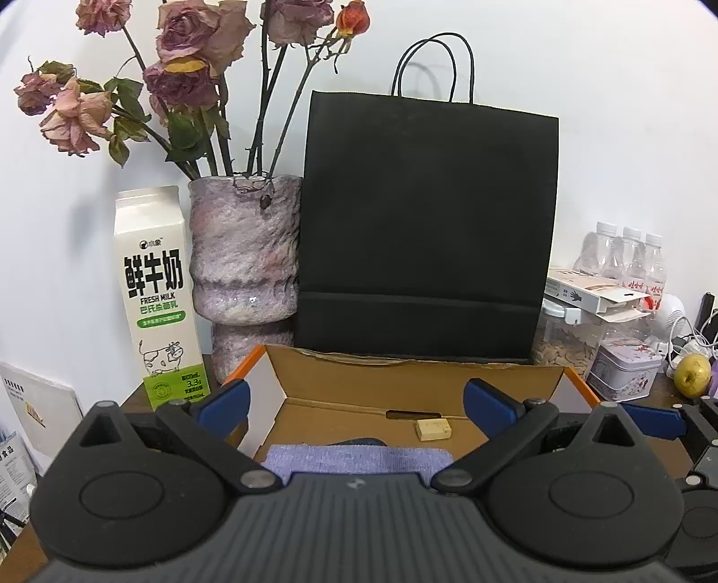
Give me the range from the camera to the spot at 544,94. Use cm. 34.7 cm
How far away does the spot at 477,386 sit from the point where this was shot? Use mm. 125 mm
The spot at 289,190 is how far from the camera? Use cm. 30.5 cm
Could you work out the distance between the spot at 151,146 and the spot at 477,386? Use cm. 50.0 cm
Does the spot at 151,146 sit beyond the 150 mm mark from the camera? yes
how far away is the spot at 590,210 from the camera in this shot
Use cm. 39.5 cm
